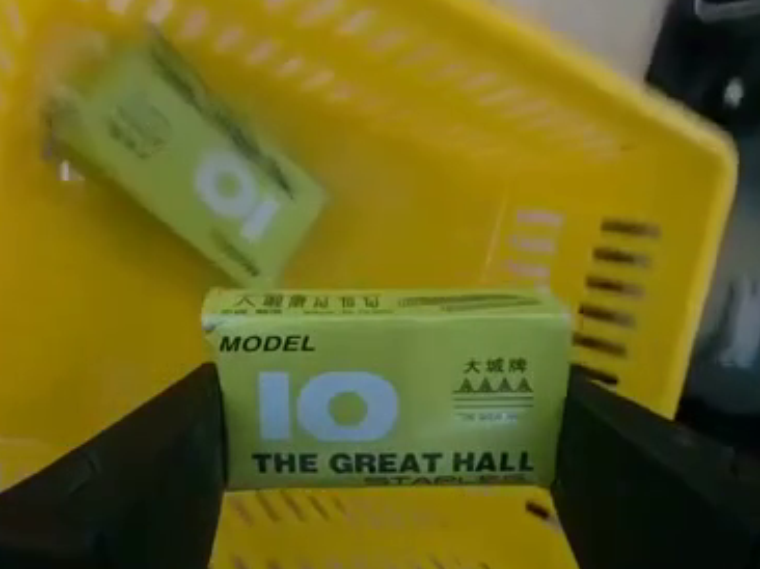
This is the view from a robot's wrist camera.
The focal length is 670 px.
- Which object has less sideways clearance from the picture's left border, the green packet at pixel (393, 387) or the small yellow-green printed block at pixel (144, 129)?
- the small yellow-green printed block
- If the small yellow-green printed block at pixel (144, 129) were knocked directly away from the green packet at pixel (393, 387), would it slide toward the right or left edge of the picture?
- left
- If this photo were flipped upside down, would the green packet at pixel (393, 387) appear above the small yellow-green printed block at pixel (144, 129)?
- yes
